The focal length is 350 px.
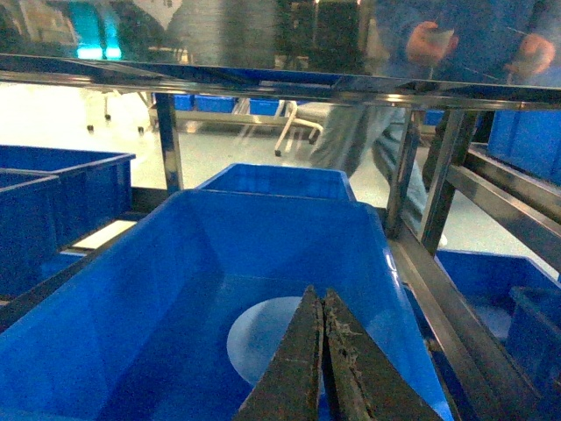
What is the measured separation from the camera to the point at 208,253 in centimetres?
64.5

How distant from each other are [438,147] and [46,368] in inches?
36.96

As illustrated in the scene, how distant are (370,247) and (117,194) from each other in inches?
31.81

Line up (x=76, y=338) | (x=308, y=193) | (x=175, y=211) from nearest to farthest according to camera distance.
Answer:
(x=76, y=338) → (x=175, y=211) → (x=308, y=193)

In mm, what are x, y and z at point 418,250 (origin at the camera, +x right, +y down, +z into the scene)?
(320, 77, 846)

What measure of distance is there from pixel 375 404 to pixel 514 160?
0.901 metres

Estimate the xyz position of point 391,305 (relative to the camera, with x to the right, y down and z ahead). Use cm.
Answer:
(11.3, 9.3, 37.5)

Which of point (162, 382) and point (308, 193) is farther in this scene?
point (308, 193)

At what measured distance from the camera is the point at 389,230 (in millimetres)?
1028

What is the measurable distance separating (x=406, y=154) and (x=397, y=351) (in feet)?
2.333

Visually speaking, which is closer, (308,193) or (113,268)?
(113,268)

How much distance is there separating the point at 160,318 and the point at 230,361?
146 millimetres

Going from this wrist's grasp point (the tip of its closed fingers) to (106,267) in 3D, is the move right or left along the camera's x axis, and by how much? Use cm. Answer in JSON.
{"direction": "left", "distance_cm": 20.3}

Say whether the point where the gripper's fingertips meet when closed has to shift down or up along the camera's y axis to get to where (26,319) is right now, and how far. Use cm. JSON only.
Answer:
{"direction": "down", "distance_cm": 6.1}

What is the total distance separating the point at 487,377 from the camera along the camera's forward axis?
51.8 centimetres

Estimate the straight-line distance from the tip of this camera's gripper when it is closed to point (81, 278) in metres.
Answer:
0.325

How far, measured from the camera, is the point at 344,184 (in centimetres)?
88.6

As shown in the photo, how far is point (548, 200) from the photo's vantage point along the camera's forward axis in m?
0.608

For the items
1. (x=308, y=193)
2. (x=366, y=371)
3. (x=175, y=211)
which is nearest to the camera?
(x=366, y=371)

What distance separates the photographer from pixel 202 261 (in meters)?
0.645

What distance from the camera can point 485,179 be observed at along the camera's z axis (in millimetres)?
812

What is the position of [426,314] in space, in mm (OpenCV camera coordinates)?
(280, 191, 697)

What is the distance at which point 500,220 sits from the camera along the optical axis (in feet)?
2.158

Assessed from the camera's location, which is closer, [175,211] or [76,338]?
[76,338]

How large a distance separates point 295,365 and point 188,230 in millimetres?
561

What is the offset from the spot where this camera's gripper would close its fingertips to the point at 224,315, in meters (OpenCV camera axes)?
(-0.106, 0.132, 0.460)

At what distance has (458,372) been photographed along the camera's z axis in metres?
0.549
